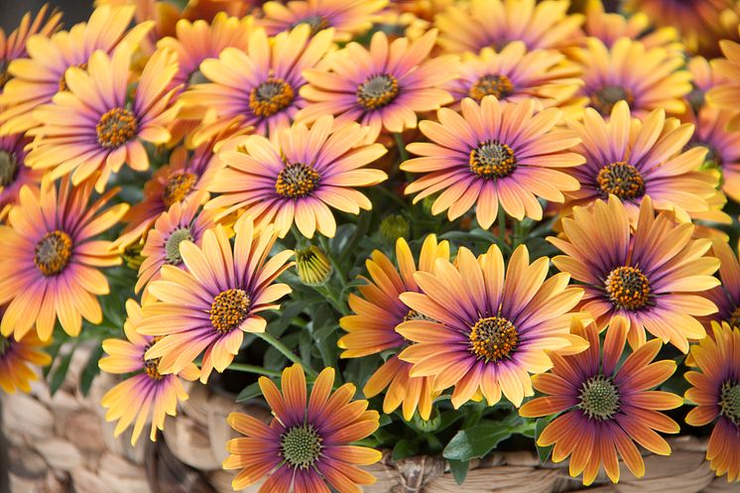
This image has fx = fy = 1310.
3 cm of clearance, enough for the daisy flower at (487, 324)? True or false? False
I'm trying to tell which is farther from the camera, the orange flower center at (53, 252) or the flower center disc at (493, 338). The orange flower center
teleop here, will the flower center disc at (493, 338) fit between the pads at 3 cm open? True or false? True
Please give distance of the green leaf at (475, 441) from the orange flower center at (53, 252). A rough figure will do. 17 cm
